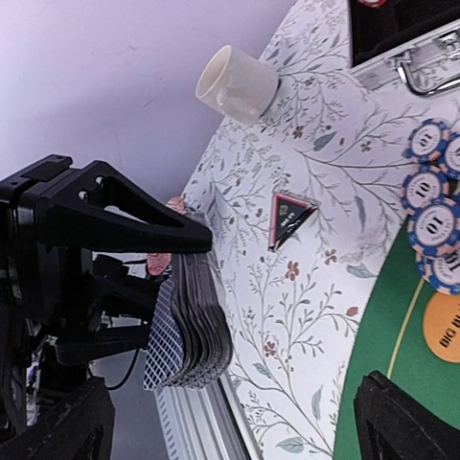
(1) Distance between end-effector fingertips and the black triangular marker at 290,211?
Solution: 24.6 cm
(2) What is the forward (approach-axis) distance from the jaw tips to the cream mug at 238,85?
Solution: 38.3 cm
(3) What's the left-right and up-down distance between where the gripper is pointing and the cream mug at 238,85?
Solution: right: 1.1 cm, up: 8.6 cm
